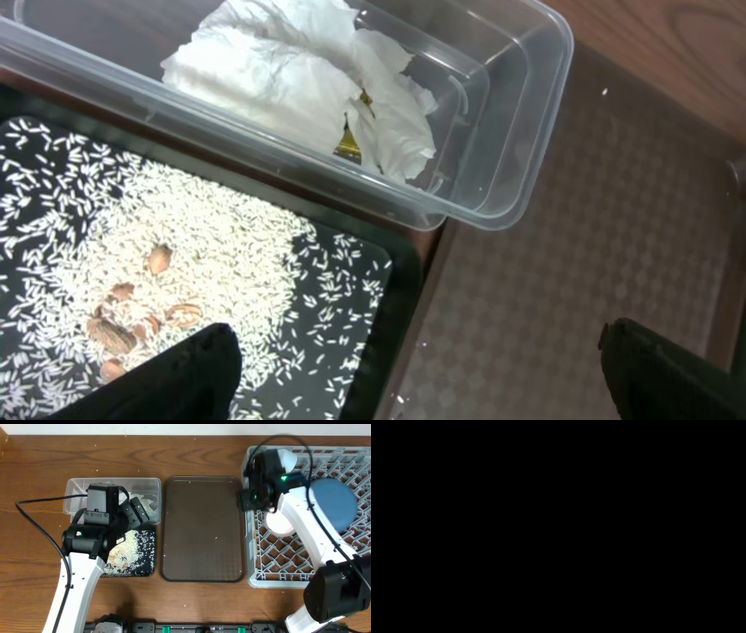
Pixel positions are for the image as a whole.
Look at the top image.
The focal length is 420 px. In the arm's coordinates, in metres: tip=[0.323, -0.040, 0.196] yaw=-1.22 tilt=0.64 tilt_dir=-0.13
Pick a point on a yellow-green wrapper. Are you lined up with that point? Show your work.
Yellow-green wrapper: at (347, 144)
Where the gripper would land if it went straight down: (318, 273)
Gap right in the image ~ 0.008 m
Gap up in the image ~ 0.078 m
Image right, in the arm's axes = (cos(yaw), sin(yaw)) = (cos(-1.22), sin(-1.22)) = (0.344, -0.939)
Image up, in the arm's axes = (-sin(yaw), cos(yaw)) = (0.939, 0.344)
Move = gap right * image right + gap up * image up = 0.008 * (0.344, -0.939) + 0.078 * (0.939, 0.344) = (0.076, 0.019) m
Goal = tip + move = (0.323, -0.040) + (0.076, 0.019) = (0.399, -0.021) m
Length of the move = sqrt(0.076**2 + 0.019**2) = 0.078 m
Lined up (within 0.02 m)? 0.078 >= 0.02, so no
